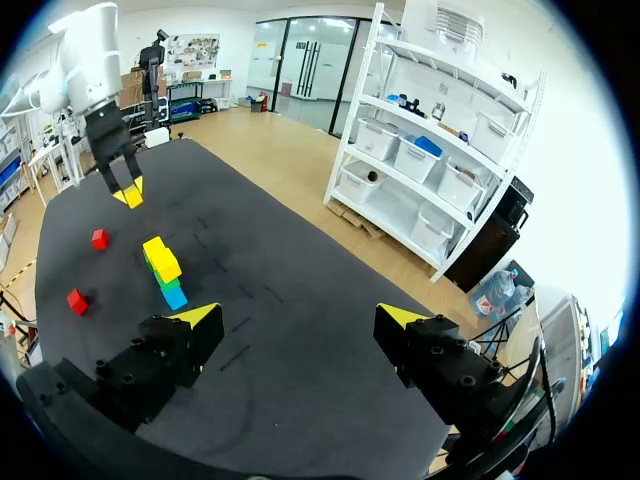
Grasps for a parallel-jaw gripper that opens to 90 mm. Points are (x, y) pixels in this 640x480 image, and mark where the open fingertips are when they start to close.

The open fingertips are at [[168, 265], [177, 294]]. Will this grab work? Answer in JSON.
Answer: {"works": false, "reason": "finger_hits_object"}

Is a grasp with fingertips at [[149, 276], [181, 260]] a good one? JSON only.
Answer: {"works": true}

